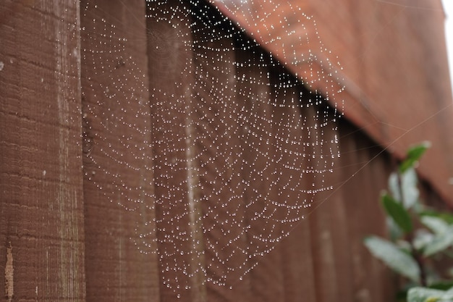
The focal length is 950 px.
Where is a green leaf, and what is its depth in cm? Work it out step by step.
Pixel: (393, 257)
Opposite edges: (366, 237), (419, 276)
Size in the image = √((419 - 366)² + (276 - 237)²) = 66 px
Physical size ≈ 8.0 cm
Depth = focal length × physical size / size in the image = 950 × 8.0 / 66 = 115.2 cm
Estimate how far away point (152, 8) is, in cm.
80.1
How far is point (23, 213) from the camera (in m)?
0.689
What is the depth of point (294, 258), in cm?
100.4
